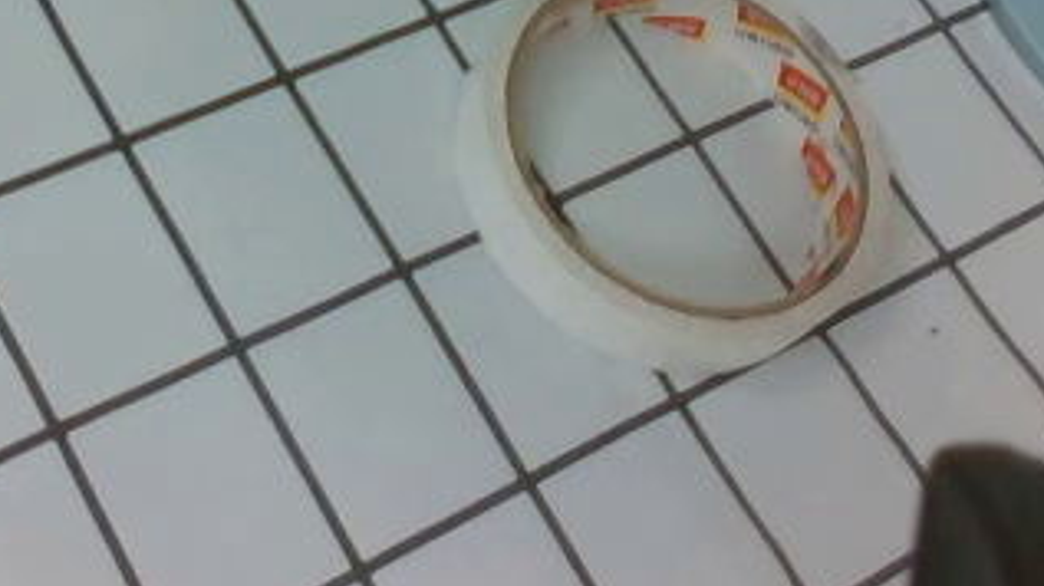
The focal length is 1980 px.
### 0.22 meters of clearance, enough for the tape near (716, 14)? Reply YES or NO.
YES.

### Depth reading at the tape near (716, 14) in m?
0.456

